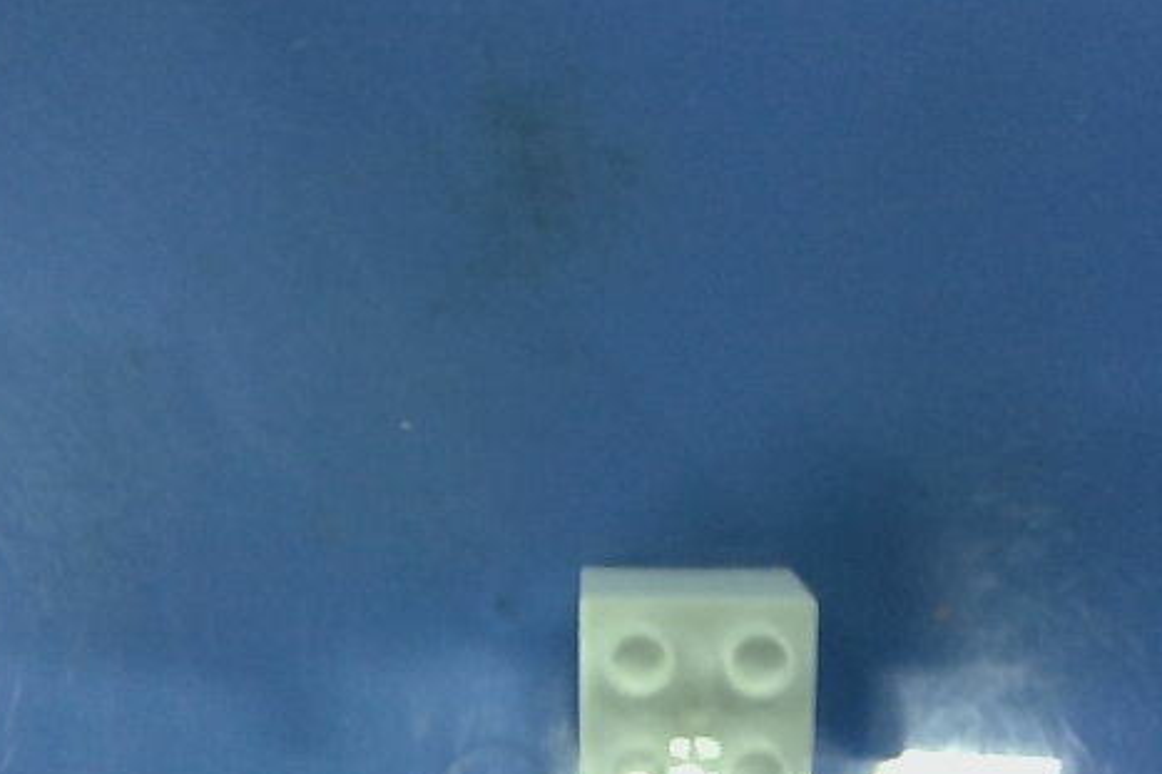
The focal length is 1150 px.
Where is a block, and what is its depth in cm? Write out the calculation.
Location: (700, 658)
Opposite edges: (581, 694), (814, 694)
Size in the image = 814 - 581 = 233 px
Real size ~ 3.4 cm
Distance from the camera = focal length * real size / size in the image = 1150 * 3.4 / 233 = 16.8 cm
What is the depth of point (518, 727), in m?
0.200
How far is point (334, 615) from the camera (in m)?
0.196
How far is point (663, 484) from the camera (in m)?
0.193
